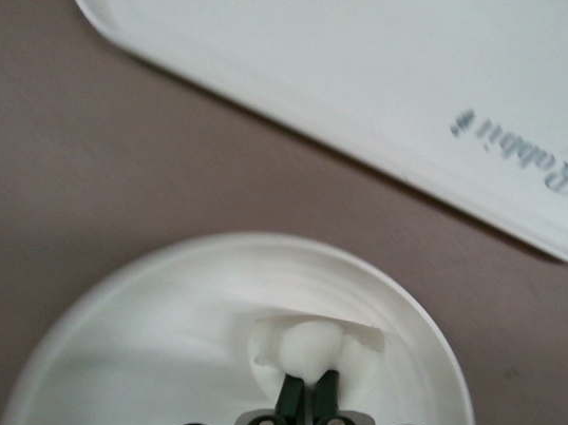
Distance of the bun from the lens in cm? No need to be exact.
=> 17 cm.
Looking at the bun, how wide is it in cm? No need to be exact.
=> 3 cm.
